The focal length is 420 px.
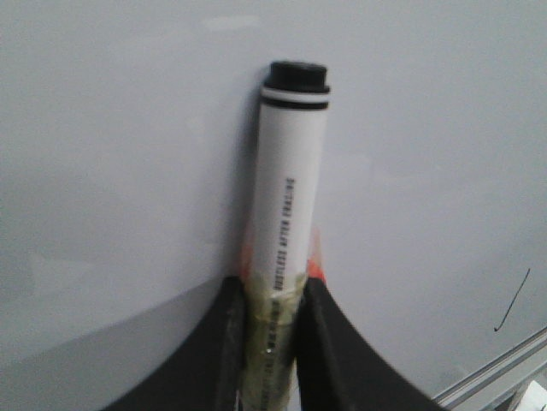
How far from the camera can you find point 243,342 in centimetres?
9.2

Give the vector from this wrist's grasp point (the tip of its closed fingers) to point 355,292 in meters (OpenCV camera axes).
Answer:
(0.032, 0.006, 0.045)

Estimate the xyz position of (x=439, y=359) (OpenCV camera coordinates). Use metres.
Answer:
(0.093, 0.096, 0.239)

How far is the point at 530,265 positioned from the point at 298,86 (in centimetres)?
20.9

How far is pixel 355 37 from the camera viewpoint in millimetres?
104

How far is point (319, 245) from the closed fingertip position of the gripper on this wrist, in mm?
27

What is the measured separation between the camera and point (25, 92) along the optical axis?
0.08 m

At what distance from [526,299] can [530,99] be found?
15.6 cm

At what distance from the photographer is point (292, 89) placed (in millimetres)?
89

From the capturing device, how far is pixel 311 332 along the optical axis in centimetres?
9.0

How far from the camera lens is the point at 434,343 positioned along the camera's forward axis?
0.22 m

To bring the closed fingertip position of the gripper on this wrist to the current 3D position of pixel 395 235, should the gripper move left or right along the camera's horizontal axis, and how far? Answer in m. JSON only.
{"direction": "right", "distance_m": 0.045}

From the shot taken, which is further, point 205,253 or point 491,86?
point 491,86

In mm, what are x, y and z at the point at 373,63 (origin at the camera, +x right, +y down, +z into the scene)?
(26, -33, 111)

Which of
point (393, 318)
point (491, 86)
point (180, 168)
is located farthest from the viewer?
point (393, 318)

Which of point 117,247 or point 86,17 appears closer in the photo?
point 86,17

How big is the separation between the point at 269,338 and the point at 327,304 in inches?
0.72

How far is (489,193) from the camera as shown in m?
0.17

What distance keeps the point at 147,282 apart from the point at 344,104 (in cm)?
6.9

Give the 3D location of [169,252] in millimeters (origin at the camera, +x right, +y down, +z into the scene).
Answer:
(-26, 16, 105)

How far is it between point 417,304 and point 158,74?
0.16 m

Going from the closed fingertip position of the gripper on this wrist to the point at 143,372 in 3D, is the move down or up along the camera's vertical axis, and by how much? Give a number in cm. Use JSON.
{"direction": "down", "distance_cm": 2.0}

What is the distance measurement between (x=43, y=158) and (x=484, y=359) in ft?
0.96

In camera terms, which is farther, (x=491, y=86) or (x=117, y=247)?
(x=491, y=86)

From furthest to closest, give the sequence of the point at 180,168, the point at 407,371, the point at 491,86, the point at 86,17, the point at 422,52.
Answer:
1. the point at 407,371
2. the point at 491,86
3. the point at 422,52
4. the point at 180,168
5. the point at 86,17

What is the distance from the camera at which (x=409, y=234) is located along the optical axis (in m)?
0.16

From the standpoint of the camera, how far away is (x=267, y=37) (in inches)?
3.66
